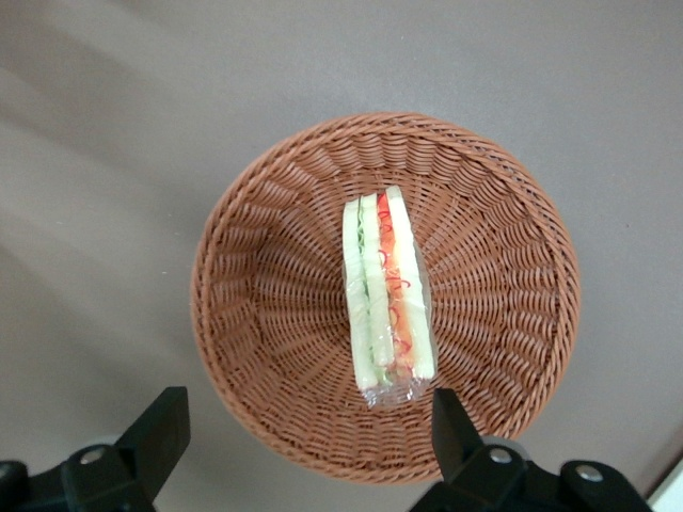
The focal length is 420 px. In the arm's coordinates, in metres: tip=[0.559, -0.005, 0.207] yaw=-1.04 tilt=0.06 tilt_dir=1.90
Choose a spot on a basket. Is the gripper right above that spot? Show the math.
Basket: at (269, 306)
Going straight down, the gripper lands at: (342, 290)
Gap right in the picture ≈ -0.063 m
Gap up in the picture ≈ -0.017 m
Picture right, in the arm's axes = (cos(yaw), sin(yaw)) = (cos(-1.04), sin(-1.04)) = (0.506, -0.862)
Picture up, in the arm's axes = (-sin(yaw), cos(yaw)) = (0.862, 0.506)
Move = gap right * picture right + gap up * picture up = -0.063 * (0.506, -0.862) + (-0.017) * (0.862, 0.506) = (-0.047, 0.046) m
New position = tip + move = (0.559, -0.005) + (-0.047, 0.046) = (0.512, 0.041) m
Distance to move = sqrt((-0.047)^2 + 0.046^2) = 0.066 m
Lined up (within 0.02 m)? 0.066 >= 0.02, so no
